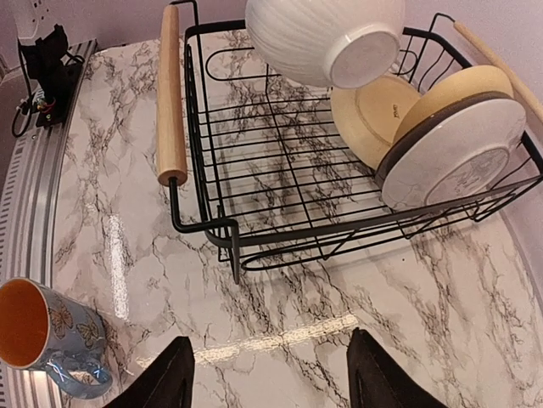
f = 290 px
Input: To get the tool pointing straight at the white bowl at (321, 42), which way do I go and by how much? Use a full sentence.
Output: Lining up the fingers on the white bowl at (321, 42) means moving them 3.1cm to the right and 10.3cm up.
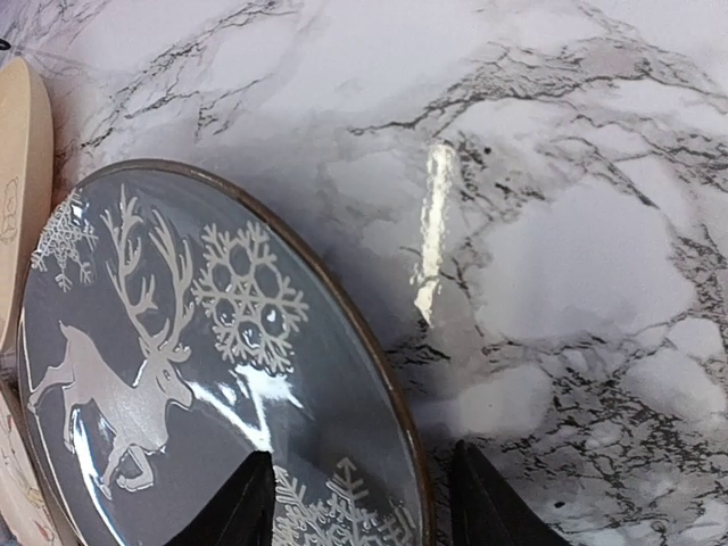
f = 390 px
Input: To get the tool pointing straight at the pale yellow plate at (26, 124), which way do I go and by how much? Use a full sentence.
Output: Lining up the fingers on the pale yellow plate at (26, 124) means moving them 17.2cm to the left and 9.1cm up.
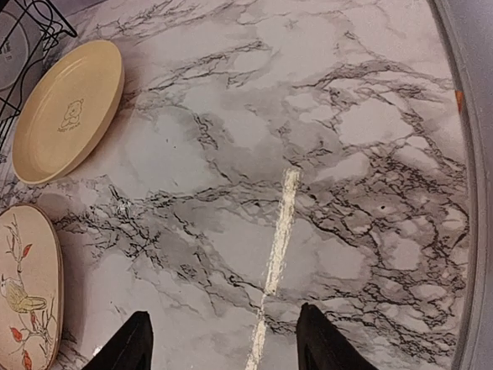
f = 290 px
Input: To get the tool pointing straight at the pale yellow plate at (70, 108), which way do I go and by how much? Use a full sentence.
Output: Lining up the fingers on the pale yellow plate at (70, 108) means moving them 19.0cm to the left and 2.0cm up.
